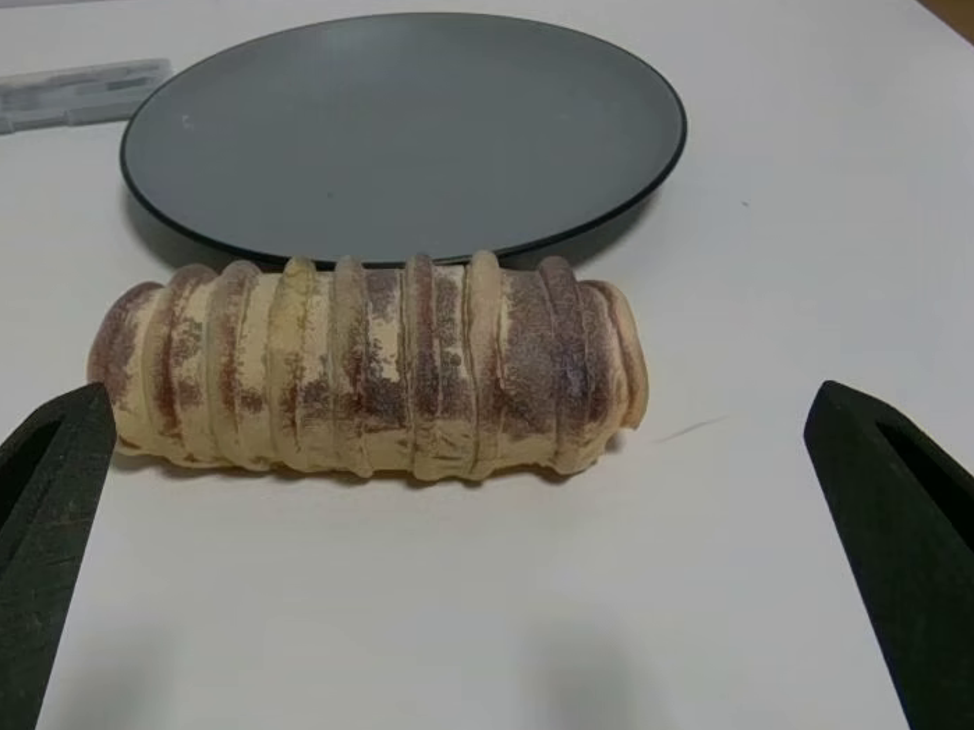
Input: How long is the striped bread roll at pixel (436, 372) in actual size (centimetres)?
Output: Approximately 15.0 cm.
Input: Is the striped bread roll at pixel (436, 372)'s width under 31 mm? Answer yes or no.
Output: No.
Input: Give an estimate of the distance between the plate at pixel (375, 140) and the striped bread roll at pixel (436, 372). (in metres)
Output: Approximately 0.194 m.
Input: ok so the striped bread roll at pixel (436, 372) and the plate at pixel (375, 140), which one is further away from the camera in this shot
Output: The plate.
